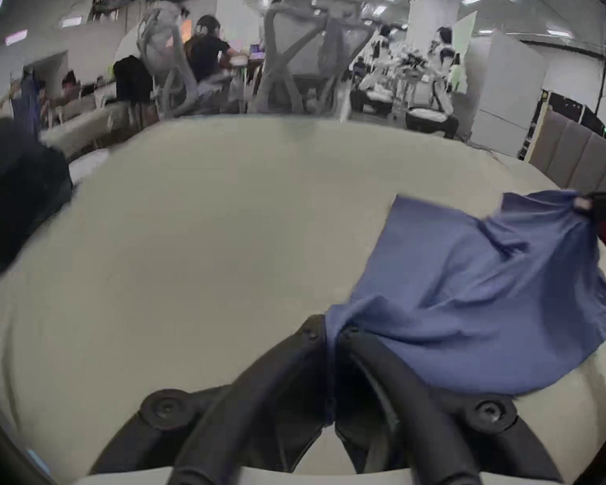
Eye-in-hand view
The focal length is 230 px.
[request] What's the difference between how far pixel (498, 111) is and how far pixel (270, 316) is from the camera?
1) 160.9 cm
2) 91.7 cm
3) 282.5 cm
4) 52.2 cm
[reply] 1) 160.9 cm
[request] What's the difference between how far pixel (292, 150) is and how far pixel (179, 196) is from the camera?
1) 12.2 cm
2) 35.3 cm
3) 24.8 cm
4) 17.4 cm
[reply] 4) 17.4 cm
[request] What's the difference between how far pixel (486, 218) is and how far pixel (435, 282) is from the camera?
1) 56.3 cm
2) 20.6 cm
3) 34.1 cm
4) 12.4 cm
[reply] 4) 12.4 cm
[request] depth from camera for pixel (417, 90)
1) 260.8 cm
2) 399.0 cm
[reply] 1) 260.8 cm
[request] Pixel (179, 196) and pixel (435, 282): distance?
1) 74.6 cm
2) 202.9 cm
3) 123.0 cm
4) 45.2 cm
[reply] 4) 45.2 cm
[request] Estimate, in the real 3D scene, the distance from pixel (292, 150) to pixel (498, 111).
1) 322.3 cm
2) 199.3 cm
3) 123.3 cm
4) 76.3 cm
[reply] 1) 322.3 cm
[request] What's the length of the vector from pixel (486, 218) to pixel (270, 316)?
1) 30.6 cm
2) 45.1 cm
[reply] 2) 45.1 cm
